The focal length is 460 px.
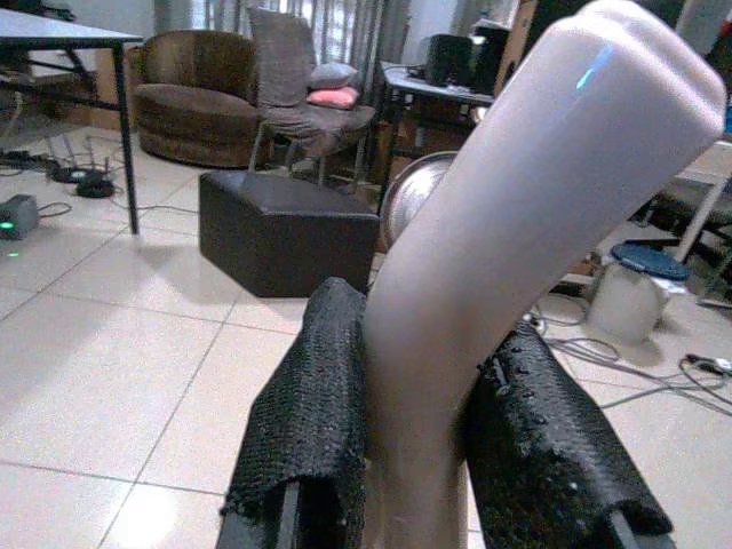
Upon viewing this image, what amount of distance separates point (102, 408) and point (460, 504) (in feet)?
3.44

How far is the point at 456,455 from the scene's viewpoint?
79mm

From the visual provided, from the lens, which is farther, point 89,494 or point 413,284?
point 89,494

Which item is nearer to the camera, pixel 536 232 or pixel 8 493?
pixel 536 232

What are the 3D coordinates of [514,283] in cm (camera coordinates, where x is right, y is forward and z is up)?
(2.0, 6.3, -0.2)

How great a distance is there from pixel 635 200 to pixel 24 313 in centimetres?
139.8

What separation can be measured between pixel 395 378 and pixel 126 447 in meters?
0.98

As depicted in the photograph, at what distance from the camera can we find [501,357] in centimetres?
7.0

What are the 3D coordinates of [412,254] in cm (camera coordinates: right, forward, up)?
(0.6, 6.9, 0.2)

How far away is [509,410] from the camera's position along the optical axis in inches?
2.42

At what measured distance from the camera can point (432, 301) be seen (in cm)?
6.6

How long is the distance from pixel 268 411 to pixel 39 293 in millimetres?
1436

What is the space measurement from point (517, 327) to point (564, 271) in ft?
0.05

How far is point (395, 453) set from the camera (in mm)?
77

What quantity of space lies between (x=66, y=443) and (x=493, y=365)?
1.03 metres

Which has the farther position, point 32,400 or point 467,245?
point 32,400

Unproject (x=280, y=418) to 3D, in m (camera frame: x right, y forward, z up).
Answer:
(-0.011, 0.057, -0.018)

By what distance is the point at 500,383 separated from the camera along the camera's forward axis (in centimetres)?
6.6

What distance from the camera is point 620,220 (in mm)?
62

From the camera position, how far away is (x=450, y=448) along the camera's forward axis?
0.08 m

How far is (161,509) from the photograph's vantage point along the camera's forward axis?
2.580 ft
